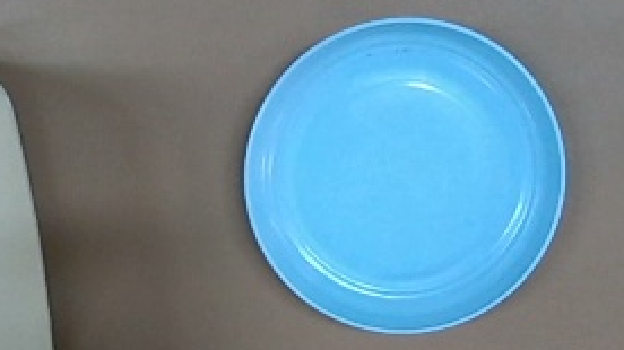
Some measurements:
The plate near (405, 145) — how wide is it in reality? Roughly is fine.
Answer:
About 8 inches
